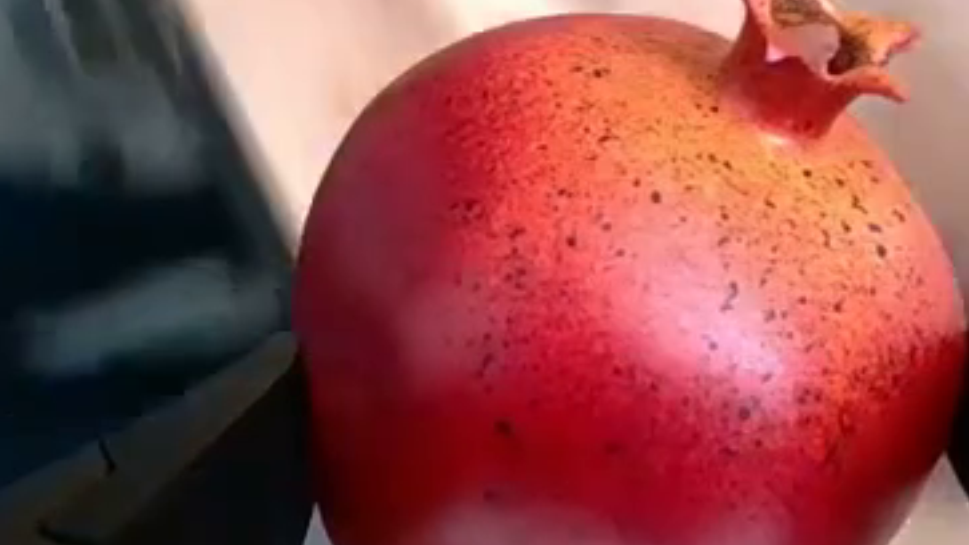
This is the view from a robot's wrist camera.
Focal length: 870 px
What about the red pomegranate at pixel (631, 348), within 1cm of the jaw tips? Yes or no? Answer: no
